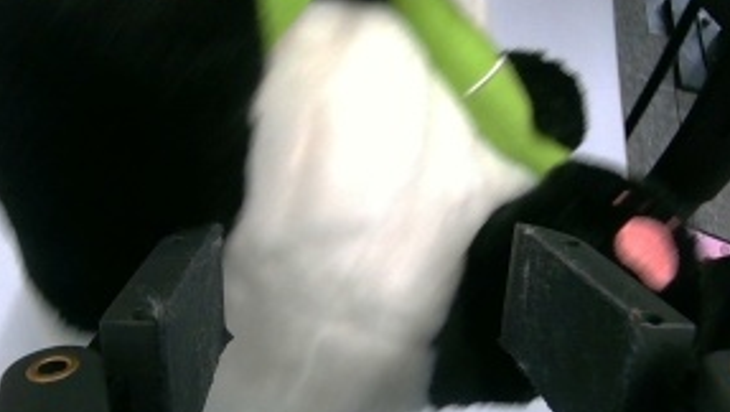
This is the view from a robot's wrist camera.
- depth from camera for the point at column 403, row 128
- Maybe 12.4 centimeters.
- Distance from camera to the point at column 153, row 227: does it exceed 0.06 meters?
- Yes.
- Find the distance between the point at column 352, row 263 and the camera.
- That's 11.8 centimeters.
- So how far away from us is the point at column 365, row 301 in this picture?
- Approximately 12.0 centimeters.
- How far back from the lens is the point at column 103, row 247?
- 10.8 centimeters, roughly.
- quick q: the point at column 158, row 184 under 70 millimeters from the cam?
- No.
